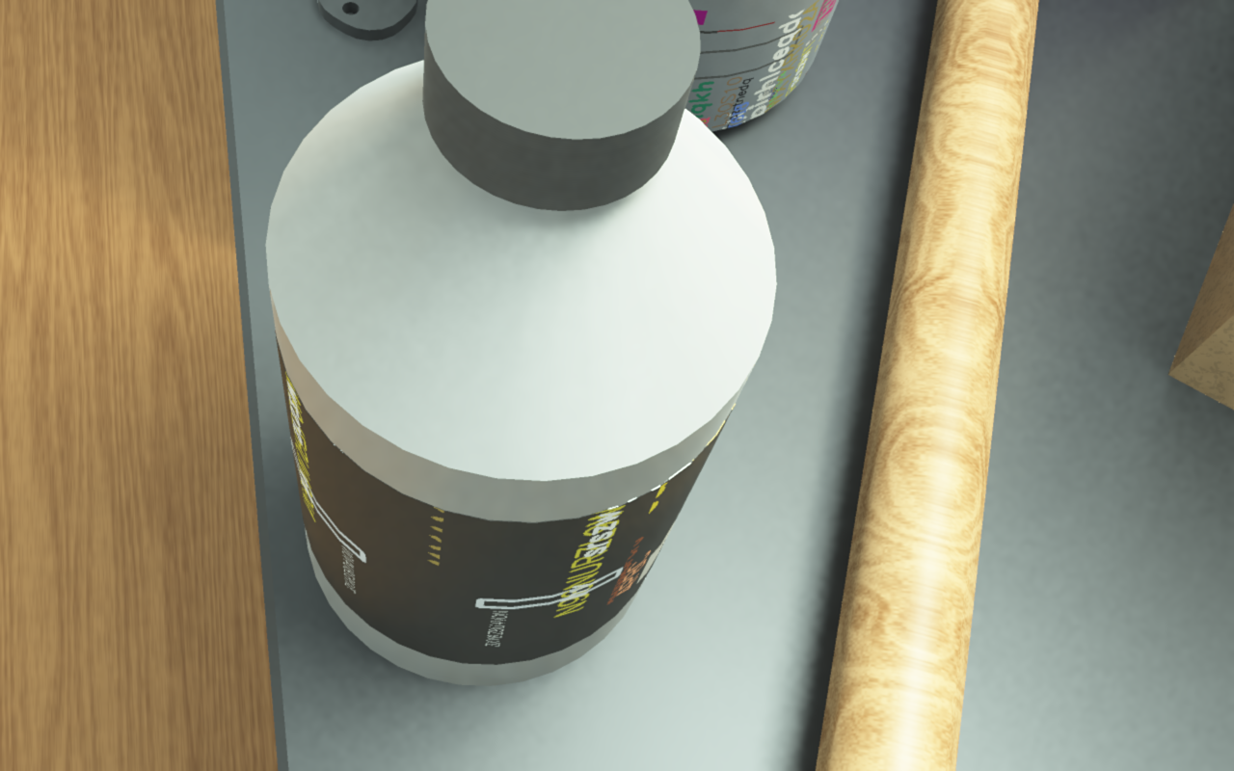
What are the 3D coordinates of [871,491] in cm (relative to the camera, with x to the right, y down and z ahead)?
(5.0, 2.1, 26.5)

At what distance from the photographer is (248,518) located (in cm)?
104.0

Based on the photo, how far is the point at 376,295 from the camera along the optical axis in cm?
16.2

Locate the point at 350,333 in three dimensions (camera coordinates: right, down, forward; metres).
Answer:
(-0.033, -0.006, 0.165)

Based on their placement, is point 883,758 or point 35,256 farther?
point 35,256

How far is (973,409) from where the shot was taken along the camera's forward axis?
0.270m

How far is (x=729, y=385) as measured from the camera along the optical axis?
0.579 feet

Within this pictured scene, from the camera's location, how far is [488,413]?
0.163 m

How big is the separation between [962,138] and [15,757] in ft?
2.837

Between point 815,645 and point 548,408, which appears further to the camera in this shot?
point 815,645

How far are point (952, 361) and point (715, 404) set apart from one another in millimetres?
113

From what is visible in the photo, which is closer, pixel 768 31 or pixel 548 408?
pixel 548 408

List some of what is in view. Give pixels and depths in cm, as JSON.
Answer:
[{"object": "bottle", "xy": [511, 329], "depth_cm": 15.9}]

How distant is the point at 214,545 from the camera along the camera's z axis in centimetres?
102.6

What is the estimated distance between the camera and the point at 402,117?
6.40 inches

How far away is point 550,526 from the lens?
7.18 inches

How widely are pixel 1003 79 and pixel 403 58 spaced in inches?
5.55

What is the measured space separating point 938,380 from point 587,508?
0.116m
